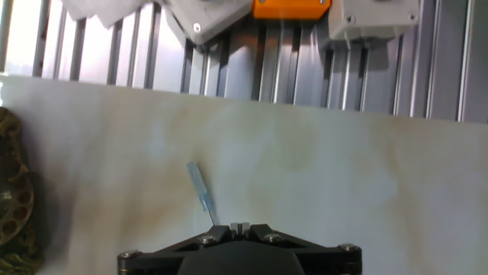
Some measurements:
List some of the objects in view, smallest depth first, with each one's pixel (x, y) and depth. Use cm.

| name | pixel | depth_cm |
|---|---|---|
| gray plastic box | [349, 21] | 31.4 |
| ornate rotary telephone | [20, 254] | 33.0 |

